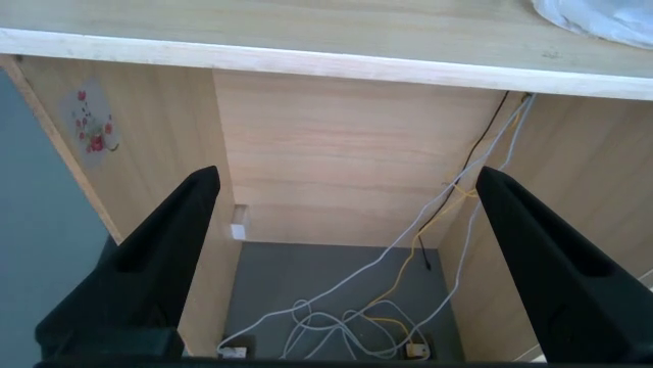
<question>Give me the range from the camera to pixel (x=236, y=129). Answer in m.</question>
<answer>Approximately 0.881 m.</answer>
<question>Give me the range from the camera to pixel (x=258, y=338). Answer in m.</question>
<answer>Approximately 1.037 m.</answer>
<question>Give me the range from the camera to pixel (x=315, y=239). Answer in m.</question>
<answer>Approximately 1.231 m.</answer>
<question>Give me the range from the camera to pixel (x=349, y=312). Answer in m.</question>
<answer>Approximately 1.104 m.</answer>
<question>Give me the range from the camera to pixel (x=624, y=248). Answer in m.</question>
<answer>Approximately 0.578 m.</answer>
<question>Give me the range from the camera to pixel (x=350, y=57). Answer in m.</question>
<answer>Approximately 0.254 m.</answer>
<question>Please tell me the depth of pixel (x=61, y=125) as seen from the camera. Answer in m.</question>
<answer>Depth: 0.339 m.</answer>
